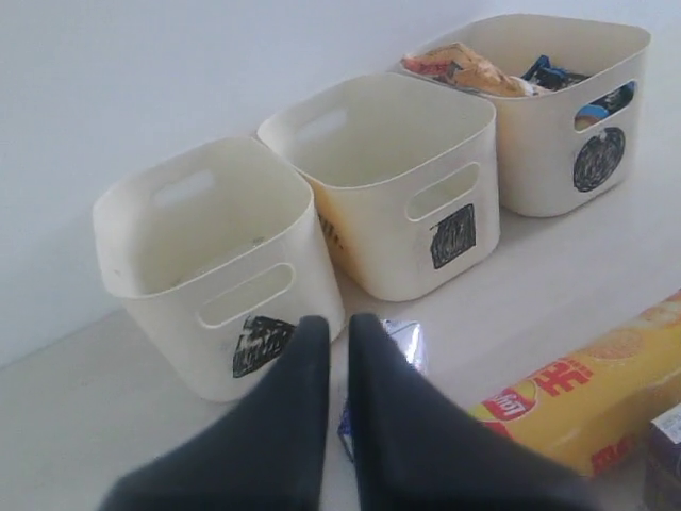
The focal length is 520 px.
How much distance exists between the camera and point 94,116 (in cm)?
53.0

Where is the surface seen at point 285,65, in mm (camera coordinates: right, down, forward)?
(-60, -188, 595)

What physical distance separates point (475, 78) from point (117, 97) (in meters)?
0.353

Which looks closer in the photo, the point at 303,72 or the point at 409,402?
the point at 409,402

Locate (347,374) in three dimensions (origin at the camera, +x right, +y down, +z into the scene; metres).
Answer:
(0.002, 0.027, 0.101)

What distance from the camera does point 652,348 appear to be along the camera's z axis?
32.3cm

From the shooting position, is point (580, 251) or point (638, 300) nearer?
point (638, 300)

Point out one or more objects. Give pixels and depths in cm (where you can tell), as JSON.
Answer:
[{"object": "blue crinkly bag", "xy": [548, 75], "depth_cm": 62.5}, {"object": "pale wood-grain counter", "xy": [553, 267], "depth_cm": 49.6}, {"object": "dark purple carton", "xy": [665, 468], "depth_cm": 27.0}, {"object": "yellow-orange chip tube", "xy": [607, 395], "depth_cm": 30.6}, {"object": "blue-and-white milk carton", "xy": [404, 343]}, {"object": "orange crinkly bag", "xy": [468, 69], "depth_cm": 49.8}]

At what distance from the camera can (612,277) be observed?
0.468 meters

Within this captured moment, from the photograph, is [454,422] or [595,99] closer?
[454,422]

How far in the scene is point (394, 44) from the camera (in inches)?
25.36

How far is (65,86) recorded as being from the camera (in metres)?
0.507

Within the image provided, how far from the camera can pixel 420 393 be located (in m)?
0.081

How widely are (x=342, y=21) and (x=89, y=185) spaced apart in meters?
0.331

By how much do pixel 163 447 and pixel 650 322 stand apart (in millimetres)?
388

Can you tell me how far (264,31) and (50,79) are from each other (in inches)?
8.50

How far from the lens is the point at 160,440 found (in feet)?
1.501

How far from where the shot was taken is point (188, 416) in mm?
469
